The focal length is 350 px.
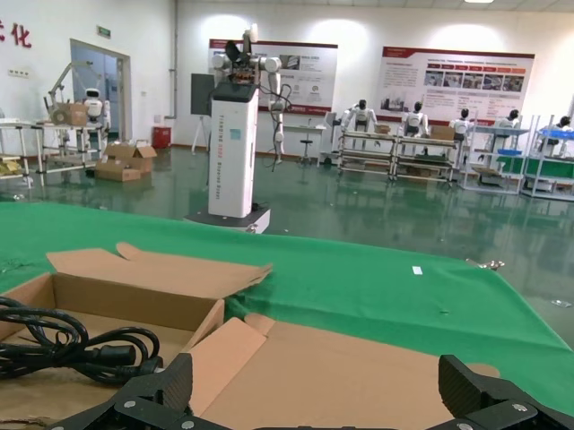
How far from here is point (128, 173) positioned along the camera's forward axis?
15.329 ft

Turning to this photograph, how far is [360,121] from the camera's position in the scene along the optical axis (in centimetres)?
589.7

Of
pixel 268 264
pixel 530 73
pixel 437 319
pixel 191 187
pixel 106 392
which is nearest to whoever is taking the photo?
pixel 106 392

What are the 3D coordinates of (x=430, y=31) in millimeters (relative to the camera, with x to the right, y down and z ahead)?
(2316, -3047, 5712)

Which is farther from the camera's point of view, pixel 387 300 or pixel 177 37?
pixel 177 37

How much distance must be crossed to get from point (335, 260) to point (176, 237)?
0.36 m

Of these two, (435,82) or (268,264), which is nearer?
(268,264)

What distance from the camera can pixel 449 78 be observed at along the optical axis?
18.982 ft

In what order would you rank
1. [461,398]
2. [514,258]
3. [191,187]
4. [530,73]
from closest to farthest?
[461,398] < [514,258] < [191,187] < [530,73]

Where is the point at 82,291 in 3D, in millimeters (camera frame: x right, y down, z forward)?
(-284, 103, 481)

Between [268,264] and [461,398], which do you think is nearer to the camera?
[461,398]

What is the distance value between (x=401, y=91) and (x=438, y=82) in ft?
1.97

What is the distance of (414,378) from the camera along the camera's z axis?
388mm

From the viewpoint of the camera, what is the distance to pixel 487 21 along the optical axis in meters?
5.56

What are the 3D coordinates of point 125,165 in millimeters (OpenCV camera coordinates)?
(-2253, -715, 4811)

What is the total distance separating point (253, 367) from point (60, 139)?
556.4 cm

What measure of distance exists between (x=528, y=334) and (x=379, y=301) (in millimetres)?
210

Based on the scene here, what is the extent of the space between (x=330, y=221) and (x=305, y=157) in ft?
10.02

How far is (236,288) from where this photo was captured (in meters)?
0.51

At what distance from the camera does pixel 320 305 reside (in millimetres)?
547

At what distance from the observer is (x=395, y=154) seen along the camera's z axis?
5.67 metres

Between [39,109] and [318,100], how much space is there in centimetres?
428.0

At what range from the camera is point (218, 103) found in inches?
95.28
